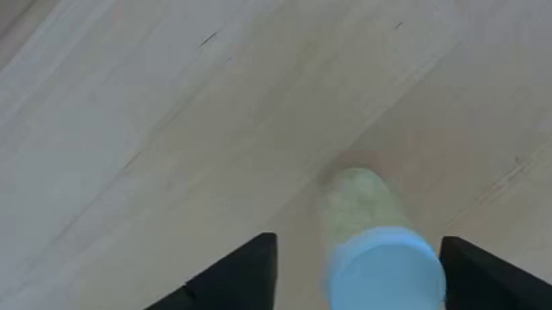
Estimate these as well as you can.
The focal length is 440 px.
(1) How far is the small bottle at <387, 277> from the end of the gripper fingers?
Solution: 1.7 cm away.
